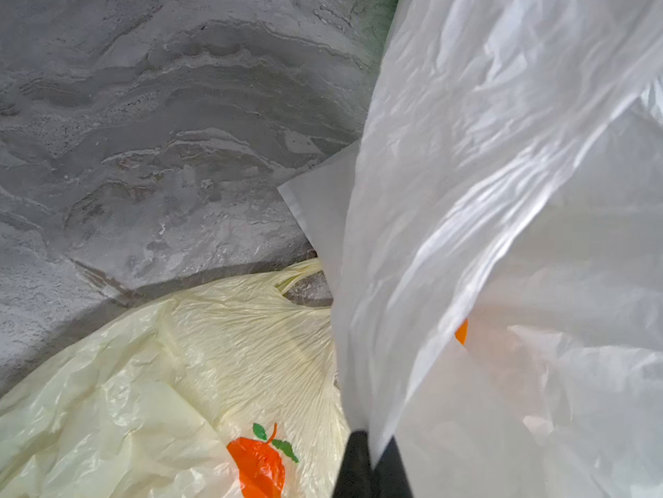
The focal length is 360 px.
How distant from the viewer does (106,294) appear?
29.1 centimetres

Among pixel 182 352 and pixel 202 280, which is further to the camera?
pixel 202 280

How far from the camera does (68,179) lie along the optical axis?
0.996 feet

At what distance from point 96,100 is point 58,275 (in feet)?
0.441

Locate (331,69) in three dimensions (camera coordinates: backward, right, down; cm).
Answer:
(-35.9, 0.2, -16.7)

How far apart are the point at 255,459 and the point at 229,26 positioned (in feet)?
1.138

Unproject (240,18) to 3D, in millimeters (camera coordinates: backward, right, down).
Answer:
(-353, -83, -204)

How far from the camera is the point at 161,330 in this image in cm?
27.4

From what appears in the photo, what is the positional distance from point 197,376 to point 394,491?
0.746ft

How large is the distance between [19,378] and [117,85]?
21.9 cm

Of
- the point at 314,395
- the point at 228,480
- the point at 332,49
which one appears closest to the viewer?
the point at 228,480

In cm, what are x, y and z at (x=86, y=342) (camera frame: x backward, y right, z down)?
(-26.8, -16.5, 6.0)

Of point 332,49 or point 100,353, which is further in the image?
point 332,49

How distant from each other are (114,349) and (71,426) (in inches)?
1.86

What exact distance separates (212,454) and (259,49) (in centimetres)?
32.2

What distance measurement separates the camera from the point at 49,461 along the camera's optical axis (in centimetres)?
24.2

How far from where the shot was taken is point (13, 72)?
313 millimetres

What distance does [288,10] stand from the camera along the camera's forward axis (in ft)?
1.193

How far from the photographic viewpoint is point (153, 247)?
0.302m

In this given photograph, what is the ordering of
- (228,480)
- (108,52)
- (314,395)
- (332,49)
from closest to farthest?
(228,480), (314,395), (108,52), (332,49)

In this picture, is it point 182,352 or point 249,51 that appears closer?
point 182,352

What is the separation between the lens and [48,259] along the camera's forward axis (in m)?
0.291

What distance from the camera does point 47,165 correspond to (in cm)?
30.4
